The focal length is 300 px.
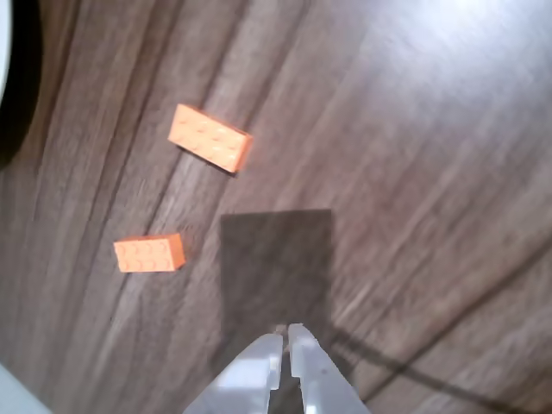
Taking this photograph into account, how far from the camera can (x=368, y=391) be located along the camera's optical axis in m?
0.141

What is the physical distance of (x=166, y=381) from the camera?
0.184 meters

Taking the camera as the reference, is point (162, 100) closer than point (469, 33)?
No

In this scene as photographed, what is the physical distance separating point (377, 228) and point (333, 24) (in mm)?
81

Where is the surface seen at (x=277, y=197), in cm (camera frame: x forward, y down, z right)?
(13.7, -1.3, 1.2)

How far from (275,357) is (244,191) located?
78 mm

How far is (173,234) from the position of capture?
159mm

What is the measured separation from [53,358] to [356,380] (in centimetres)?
21.1

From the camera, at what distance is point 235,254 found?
15.1 centimetres

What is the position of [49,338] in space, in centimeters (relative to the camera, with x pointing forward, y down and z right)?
(21.6, 8.1, -14.6)

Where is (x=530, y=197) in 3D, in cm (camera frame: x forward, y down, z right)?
(10.5, -1.0, 9.9)

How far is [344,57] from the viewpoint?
0.116 m

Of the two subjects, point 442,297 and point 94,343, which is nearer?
point 442,297

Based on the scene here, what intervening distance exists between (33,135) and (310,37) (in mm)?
170

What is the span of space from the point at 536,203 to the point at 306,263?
0.086 m

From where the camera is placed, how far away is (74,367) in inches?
8.38

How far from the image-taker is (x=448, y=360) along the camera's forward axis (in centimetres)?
12.6

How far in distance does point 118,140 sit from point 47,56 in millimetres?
66

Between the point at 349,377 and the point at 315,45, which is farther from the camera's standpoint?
the point at 349,377

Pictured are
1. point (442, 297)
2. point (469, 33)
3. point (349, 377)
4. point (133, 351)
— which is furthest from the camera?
point (133, 351)

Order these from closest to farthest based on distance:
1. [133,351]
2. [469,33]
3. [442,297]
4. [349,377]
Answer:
1. [469,33]
2. [442,297]
3. [349,377]
4. [133,351]

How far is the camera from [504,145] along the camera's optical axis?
0.344 ft

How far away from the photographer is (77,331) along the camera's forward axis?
204mm
